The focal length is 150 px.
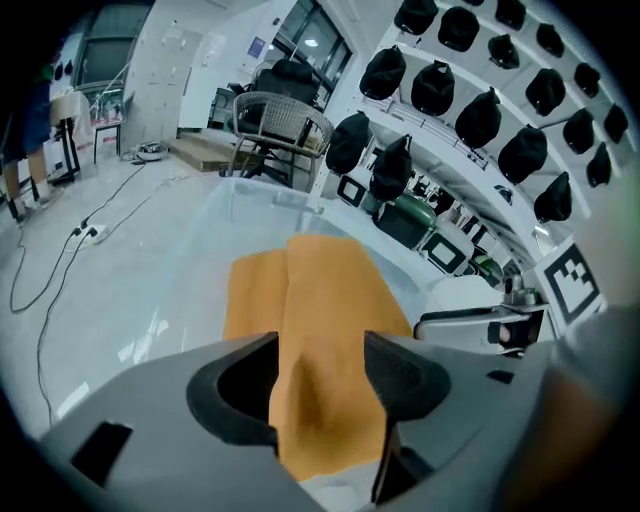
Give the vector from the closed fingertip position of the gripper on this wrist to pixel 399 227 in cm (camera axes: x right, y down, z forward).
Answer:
(40.8, -21.5, 64.4)

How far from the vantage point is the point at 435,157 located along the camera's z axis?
1.459 ft

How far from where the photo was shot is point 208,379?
0.114 feet

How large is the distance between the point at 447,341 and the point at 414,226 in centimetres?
74.3

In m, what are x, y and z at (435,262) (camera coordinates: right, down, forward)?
(0.661, 0.029, 0.763)

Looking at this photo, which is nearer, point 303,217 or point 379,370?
point 379,370

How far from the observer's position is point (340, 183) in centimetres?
96.4

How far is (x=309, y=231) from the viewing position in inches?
19.92

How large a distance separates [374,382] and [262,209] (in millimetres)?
450

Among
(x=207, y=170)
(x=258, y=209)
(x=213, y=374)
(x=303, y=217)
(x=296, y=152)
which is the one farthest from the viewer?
(x=207, y=170)

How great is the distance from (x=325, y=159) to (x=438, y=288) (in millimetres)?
688

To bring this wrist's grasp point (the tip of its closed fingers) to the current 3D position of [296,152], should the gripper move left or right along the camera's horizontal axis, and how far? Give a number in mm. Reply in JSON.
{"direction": "left", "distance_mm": 118}

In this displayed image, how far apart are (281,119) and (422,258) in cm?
116.7

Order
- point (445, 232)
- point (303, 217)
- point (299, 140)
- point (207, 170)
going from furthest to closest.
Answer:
1. point (207, 170)
2. point (299, 140)
3. point (445, 232)
4. point (303, 217)

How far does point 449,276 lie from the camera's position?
2.393ft

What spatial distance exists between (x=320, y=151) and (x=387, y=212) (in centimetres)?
46.4

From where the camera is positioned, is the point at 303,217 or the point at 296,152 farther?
the point at 296,152

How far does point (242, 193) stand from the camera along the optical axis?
14.44 inches

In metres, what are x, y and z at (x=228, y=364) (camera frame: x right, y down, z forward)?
(-0.035, 0.040, 0.044)

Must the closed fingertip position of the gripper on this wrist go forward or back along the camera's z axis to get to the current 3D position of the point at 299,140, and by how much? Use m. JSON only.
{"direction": "forward", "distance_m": 0.702}

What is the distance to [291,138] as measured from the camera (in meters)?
0.79

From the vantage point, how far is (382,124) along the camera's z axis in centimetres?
45.0

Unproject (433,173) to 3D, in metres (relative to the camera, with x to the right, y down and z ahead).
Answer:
(0.755, -0.571, 0.812)

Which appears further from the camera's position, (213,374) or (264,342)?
(264,342)

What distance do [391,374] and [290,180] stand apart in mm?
1234

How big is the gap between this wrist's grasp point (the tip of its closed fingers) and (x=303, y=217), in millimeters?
417

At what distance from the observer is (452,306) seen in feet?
1.30
